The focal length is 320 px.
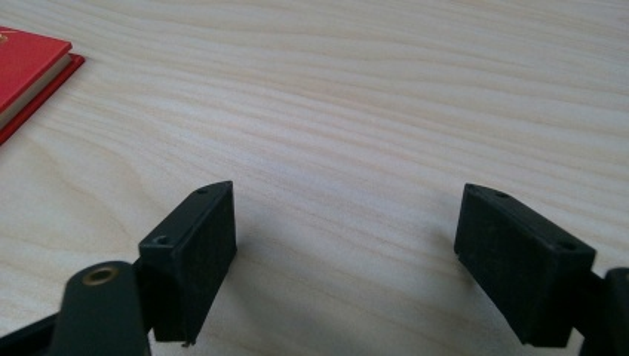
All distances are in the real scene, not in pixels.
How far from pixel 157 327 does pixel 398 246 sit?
0.235 ft

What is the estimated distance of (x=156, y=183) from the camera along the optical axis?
0.381 feet

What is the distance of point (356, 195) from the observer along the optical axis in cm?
11.4

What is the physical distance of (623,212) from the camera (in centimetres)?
11.0

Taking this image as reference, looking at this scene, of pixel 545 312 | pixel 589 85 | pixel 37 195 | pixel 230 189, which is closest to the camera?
pixel 545 312

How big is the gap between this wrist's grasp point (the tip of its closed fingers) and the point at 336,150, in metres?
0.020

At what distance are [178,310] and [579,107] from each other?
0.542 ft

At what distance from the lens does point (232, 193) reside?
86mm

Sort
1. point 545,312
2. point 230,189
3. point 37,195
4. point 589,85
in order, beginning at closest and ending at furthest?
point 545,312, point 230,189, point 37,195, point 589,85

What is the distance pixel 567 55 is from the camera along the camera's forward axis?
0.496ft

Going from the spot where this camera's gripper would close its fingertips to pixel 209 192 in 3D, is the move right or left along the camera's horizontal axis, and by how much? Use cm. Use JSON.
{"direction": "left", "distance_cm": 3.5}

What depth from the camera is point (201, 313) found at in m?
0.068

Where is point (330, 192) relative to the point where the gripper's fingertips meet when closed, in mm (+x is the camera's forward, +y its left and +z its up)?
(2, 3, 1)

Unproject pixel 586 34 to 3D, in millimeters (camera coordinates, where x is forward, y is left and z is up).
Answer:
(159, -135, 71)

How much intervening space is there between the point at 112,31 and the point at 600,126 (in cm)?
22.5

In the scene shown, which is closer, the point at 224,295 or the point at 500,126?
the point at 224,295

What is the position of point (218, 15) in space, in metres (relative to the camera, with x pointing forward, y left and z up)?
(0.167, 0.049, 0.084)

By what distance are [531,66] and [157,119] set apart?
167 mm

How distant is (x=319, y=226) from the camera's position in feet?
0.354

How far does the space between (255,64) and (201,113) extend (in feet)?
0.117

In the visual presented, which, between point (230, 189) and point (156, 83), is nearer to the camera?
point (230, 189)

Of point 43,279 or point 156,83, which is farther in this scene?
point 156,83

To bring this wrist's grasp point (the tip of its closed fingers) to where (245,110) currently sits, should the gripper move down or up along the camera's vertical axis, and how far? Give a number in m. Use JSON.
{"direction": "up", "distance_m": 0.034}

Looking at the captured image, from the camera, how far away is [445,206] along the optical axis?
0.366ft

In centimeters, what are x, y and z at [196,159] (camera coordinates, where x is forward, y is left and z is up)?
(12.1, 4.4, 0.7)

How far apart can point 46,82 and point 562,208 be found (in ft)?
0.680

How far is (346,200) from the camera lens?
0.113m
